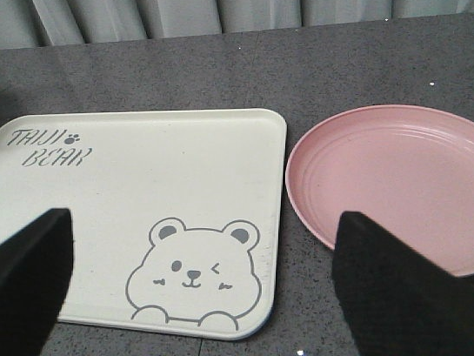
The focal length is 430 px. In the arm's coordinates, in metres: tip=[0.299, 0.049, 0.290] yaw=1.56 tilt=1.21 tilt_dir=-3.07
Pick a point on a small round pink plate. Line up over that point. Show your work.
Small round pink plate: at (405, 164)
Going straight down, the gripper lands: below the image
Offset right in the image ≈ 0.152 m
Offset up in the image ≈ 0.218 m
Image right, in the arm's axes = (cos(yaw), sin(yaw)) = (cos(1.56), sin(1.56)) = (0.011, 1.000)
Image up, in the arm's axes = (-sin(yaw), cos(yaw)) = (-1.000, 0.011)
Move = offset right × image right + offset up × image up = 0.152 × (0.011, 1.000) + 0.218 × (-1.000, 0.011) = (-0.216, 0.154) m
New position = tip + move = (0.299, 0.049) + (-0.216, 0.154) = (0.083, 0.203) m
Distance to move = √((-0.216)² + 0.154²) = 0.265 m
Already lined up (within 0.02 m)? 0.265 ≥ 0.02, so no
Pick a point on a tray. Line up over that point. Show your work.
Tray: at (171, 192)
Going straight down, the gripper lands: below the image
Offset right in the image ≈ -0.079 m
Offset up in the image ≈ 0.219 m
Image right, in the arm's axes = (cos(yaw), sin(yaw)) = (cos(1.56), sin(1.56)) = (0.011, 1.000)
Image up, in the arm's axes = (-sin(yaw), cos(yaw)) = (-1.000, 0.011)
Move = offset right × image right + offset up × image up = -0.079 × (0.011, 1.000) + 0.219 × (-1.000, 0.011) = (-0.220, -0.077) m
New position = tip + move = (0.299, 0.049) + (-0.220, -0.077) = (0.079, -0.028) m
Distance to move = √((-0.220)² + (-0.077)²) = 0.233 m
Already lined up (within 0.02 m)? 0.233 ≥ 0.02, so no
